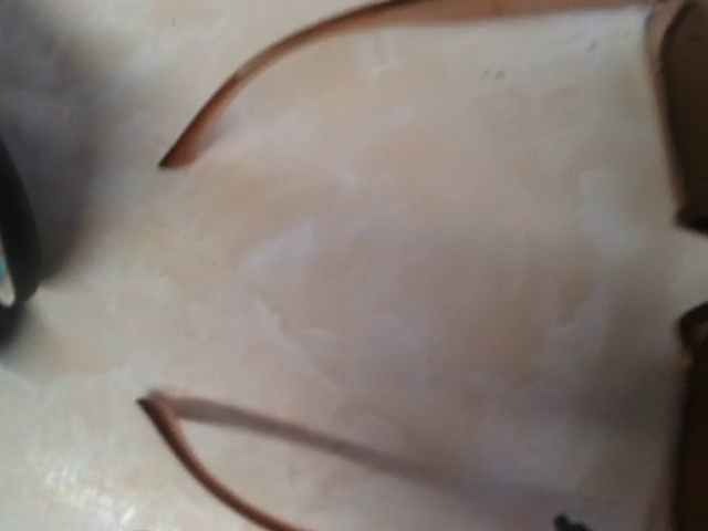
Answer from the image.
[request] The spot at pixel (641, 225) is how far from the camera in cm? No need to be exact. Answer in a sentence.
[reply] I'd estimate 14 cm.
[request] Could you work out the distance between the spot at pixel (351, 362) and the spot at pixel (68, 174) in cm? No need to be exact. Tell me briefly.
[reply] Looks like 11 cm.
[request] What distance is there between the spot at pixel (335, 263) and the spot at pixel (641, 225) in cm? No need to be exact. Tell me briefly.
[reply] About 8 cm.
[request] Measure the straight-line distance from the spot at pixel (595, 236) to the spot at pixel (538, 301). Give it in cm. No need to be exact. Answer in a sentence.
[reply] The distance is about 2 cm.
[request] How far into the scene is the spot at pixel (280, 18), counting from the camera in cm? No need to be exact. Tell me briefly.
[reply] Maybe 17 cm.
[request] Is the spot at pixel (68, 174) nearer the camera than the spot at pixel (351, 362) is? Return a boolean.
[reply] False
